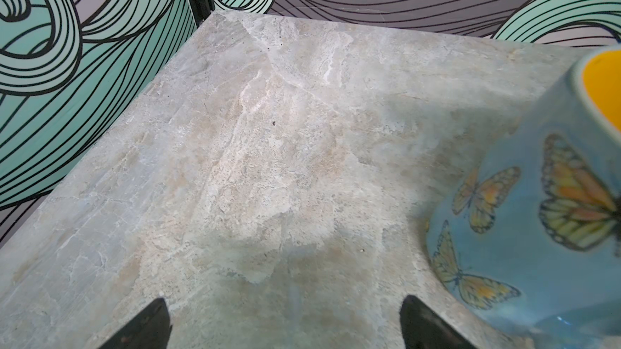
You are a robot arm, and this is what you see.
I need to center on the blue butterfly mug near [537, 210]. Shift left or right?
right

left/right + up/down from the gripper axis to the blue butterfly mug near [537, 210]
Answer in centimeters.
right: 9.5; up: 3.5

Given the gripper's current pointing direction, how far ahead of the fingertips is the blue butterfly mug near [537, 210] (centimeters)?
1.1

